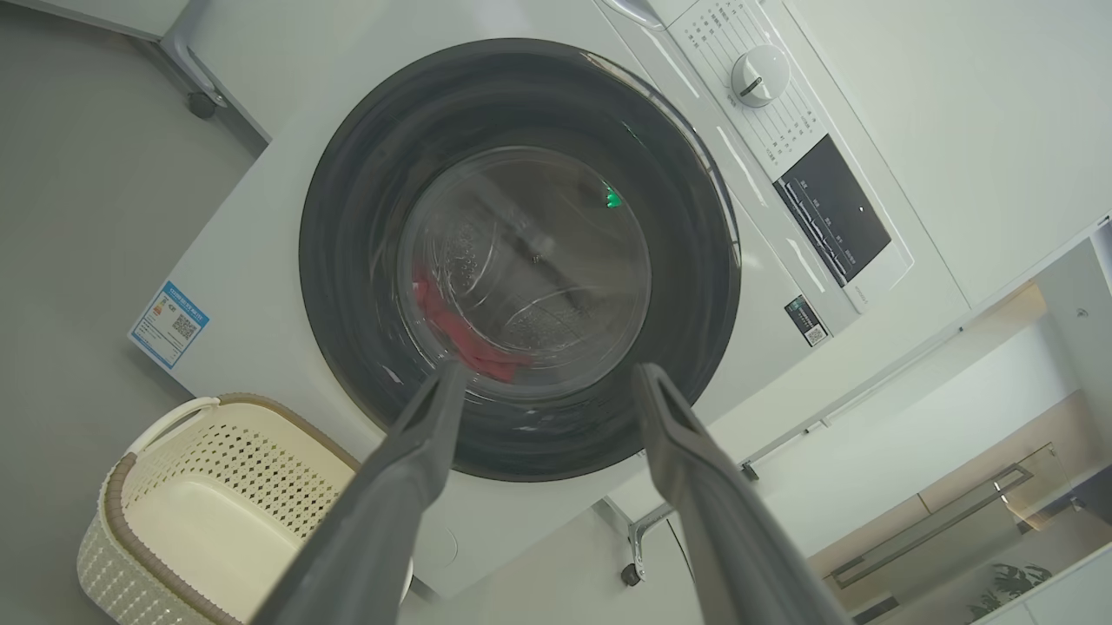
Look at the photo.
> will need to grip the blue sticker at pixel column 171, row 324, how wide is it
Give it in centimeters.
6.0 centimeters
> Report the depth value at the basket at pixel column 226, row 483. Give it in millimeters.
467 millimeters
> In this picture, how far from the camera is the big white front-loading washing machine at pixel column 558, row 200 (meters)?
0.457 meters
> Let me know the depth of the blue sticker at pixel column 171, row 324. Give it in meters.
0.466 meters
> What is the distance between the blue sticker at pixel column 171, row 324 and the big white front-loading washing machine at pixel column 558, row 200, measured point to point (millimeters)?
454 millimeters
